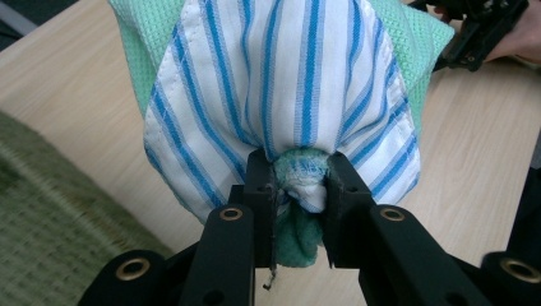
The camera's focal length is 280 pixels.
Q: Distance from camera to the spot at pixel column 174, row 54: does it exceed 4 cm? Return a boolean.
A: True
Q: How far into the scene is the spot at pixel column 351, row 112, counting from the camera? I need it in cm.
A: 9.1 cm, roughly.
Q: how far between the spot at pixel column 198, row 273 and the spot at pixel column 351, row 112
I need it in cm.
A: 6.6 cm or so.
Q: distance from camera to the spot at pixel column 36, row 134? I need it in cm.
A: About 28.9 cm from the camera.
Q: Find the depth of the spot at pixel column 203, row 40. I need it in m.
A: Its depth is about 0.094 m.
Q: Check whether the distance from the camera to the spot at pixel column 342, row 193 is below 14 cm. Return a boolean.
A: True
